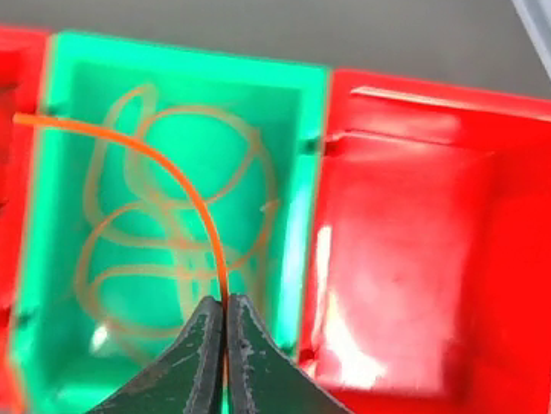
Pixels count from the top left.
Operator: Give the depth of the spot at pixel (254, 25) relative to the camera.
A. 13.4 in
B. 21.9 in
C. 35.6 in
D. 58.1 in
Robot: A
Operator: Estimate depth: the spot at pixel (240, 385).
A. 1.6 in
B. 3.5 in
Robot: B
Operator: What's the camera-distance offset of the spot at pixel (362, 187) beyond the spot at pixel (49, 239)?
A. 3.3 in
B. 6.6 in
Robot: A
